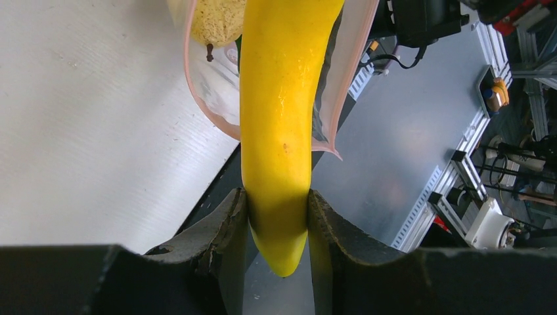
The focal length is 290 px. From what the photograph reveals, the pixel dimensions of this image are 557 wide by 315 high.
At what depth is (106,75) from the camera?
0.282m

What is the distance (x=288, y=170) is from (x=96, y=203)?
275 mm

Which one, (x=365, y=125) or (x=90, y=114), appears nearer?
(x=90, y=114)

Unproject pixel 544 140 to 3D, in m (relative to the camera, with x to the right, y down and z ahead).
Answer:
(2.803, -0.262, 3.000)

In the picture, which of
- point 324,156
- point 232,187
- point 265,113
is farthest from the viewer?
point 324,156

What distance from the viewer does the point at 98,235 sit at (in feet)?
1.033

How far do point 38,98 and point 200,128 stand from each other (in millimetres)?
153

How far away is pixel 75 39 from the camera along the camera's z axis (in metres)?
0.262

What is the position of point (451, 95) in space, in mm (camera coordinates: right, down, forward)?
(394, -160, 652)

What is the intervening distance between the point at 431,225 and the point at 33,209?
0.817 meters

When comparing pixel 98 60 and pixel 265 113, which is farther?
pixel 98 60

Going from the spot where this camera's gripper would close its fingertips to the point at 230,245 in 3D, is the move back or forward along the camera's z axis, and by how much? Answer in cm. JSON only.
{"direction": "back", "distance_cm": 6.0}

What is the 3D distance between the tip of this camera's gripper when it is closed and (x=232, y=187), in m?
0.253

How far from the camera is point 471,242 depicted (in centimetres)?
81.1

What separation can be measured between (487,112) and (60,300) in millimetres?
950

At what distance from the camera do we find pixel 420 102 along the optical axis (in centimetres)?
59.0

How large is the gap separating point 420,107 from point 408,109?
4.1cm

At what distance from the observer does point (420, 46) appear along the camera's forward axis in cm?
36.0

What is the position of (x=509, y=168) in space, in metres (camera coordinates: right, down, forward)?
(2.250, 0.038, 2.780)

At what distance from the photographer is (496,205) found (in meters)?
0.858

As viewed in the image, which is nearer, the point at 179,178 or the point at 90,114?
the point at 90,114

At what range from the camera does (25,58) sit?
24.8 cm

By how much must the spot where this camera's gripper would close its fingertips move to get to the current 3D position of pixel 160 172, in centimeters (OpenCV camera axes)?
(-14.0, -0.9, 18.5)

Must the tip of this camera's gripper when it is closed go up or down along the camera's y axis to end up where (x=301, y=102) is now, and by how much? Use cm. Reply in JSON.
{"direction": "up", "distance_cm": 4.4}

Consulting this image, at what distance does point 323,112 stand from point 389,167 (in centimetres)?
46.2

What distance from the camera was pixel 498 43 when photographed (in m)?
0.709

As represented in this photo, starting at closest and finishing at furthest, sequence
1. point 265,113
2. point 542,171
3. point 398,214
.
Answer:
point 265,113
point 398,214
point 542,171
